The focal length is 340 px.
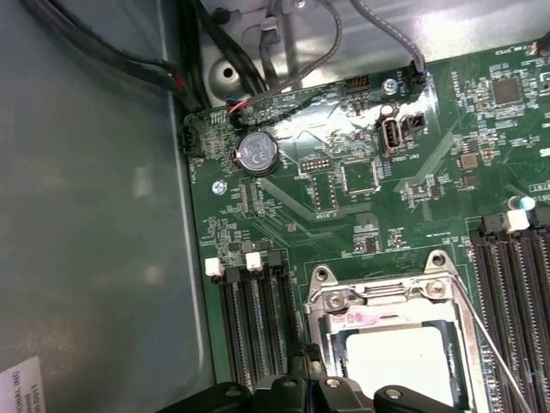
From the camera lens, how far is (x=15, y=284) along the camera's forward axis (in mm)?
80

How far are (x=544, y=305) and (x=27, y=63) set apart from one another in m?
0.21

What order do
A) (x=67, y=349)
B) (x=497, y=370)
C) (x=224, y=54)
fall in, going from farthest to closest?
(x=224, y=54) → (x=497, y=370) → (x=67, y=349)

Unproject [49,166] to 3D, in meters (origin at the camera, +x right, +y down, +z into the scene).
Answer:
(-0.064, -0.013, 0.096)

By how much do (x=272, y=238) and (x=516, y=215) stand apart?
0.355 ft

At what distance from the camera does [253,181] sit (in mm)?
179

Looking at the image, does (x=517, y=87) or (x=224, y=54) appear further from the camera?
(x=224, y=54)

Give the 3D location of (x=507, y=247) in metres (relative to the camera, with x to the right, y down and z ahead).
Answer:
(0.106, 0.016, 0.153)

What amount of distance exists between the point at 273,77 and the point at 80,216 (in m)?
0.14

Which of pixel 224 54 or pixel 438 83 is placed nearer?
pixel 438 83

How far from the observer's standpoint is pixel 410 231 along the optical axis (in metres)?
0.16

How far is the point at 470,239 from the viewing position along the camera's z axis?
0.16 meters

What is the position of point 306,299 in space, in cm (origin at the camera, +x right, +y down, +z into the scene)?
(1.6, 4.4, 17.0)

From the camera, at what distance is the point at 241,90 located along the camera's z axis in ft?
0.65

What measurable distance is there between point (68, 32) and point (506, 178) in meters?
0.19

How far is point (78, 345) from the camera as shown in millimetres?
96

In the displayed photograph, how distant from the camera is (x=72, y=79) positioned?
4.33 inches

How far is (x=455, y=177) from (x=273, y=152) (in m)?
0.09

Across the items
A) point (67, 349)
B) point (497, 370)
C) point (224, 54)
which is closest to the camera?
point (67, 349)

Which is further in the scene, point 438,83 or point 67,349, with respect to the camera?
point 438,83

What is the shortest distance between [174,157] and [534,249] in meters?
0.18

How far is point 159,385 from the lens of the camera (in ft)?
0.44

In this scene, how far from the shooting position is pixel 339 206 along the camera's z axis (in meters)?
0.17
